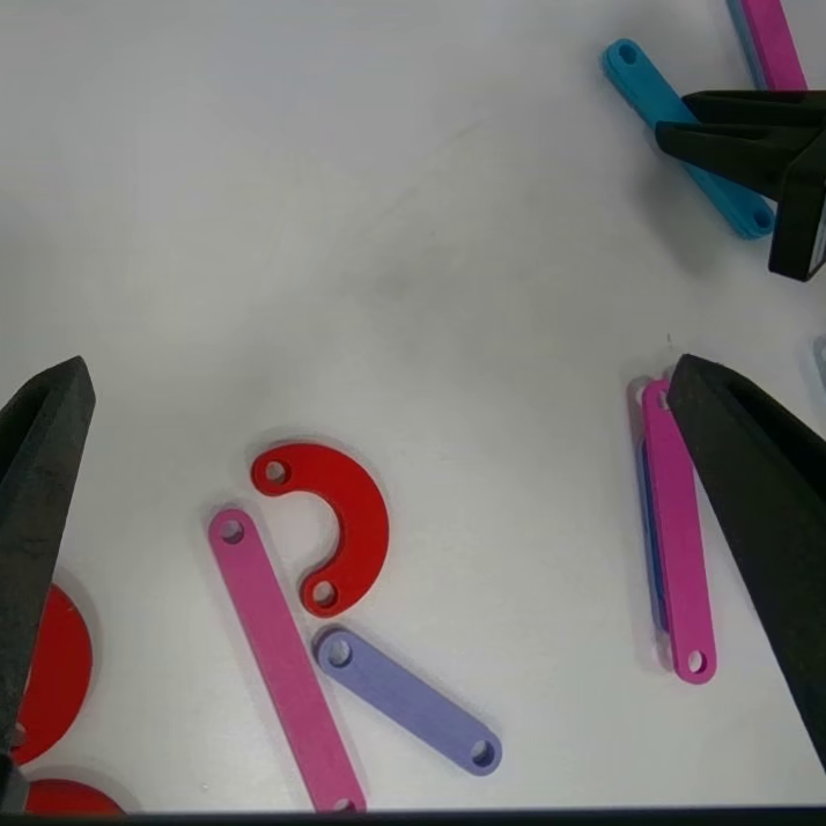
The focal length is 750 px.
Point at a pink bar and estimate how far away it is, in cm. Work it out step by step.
Location: (672, 472)
Endpoints: (659, 381), (696, 683)
Span in pixels = √((696 − 659)² + (683 − 381)²) = 304 px
Real span ≈ 13.0 cm
Depth = focal length × real span ÷ span in pixels = 750 × 13.0 ÷ 304 = 32.1 cm
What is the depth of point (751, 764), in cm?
32.6
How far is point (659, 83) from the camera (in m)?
0.355
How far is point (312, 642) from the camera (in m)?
0.290
